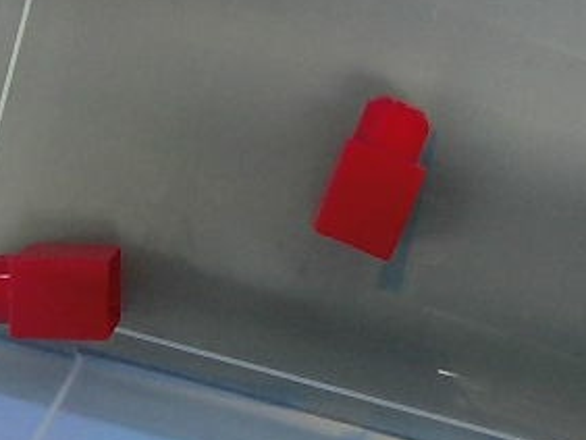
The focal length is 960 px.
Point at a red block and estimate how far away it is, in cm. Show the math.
Location: (52, 291)
Edges: (40, 245), (40, 339)
Apparent size = 339 − 245 = 94 px
Actual size ≈ 3.4 cm
Distance = focal length × actual size / apparent size = 960 × 3.4 / 94 = 34.7 cm
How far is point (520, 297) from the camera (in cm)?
39.0
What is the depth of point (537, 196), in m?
0.388
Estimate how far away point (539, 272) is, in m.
0.390
